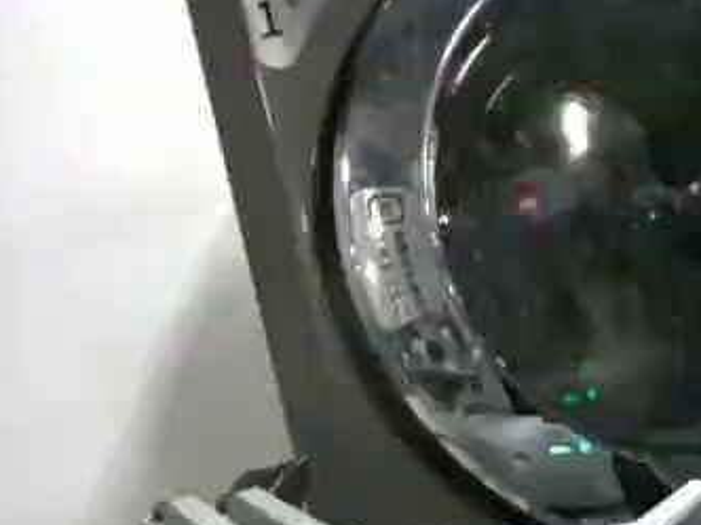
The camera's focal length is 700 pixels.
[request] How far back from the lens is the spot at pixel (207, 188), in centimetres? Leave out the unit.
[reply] 135.8
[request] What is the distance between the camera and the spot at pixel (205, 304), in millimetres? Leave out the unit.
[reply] 1309
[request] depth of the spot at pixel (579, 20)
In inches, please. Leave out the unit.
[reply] 22.9
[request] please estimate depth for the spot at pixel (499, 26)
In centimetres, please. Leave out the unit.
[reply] 57.5
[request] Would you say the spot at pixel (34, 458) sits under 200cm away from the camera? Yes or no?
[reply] yes
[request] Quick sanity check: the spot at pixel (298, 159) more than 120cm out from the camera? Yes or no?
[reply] no
